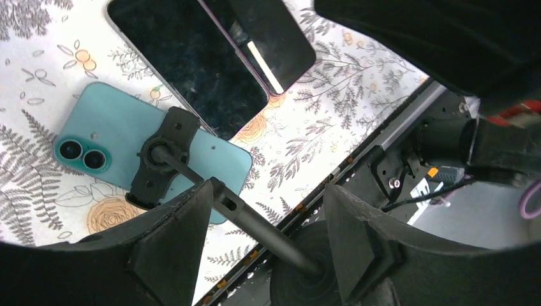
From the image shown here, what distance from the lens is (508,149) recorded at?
259mm

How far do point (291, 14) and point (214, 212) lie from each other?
21.2cm

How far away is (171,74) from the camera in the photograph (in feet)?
0.776

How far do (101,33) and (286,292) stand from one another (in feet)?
0.902

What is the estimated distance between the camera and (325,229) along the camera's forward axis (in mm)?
287

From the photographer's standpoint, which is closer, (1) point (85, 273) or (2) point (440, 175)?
(1) point (85, 273)

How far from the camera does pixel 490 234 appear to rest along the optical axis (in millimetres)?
477

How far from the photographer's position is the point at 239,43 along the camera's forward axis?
259mm

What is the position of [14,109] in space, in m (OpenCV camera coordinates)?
(-0.188, -0.034, 0.199)

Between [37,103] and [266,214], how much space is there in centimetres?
21.7

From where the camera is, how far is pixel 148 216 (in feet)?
0.309

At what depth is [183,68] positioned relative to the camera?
0.240 m

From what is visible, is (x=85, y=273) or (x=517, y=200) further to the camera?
(x=517, y=200)

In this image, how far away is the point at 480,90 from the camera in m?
0.109

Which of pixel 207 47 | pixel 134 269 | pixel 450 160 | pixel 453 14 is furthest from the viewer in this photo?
pixel 450 160

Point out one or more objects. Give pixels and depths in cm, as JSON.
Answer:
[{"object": "phone stand", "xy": [255, 219], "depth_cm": 19.6}, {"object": "floral table", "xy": [332, 82], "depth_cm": 31.6}, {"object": "teal phone", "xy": [115, 137], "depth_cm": 21.6}]

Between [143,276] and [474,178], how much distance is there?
34.2 centimetres

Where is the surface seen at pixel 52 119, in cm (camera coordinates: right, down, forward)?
(-16.9, -2.8, 20.9)
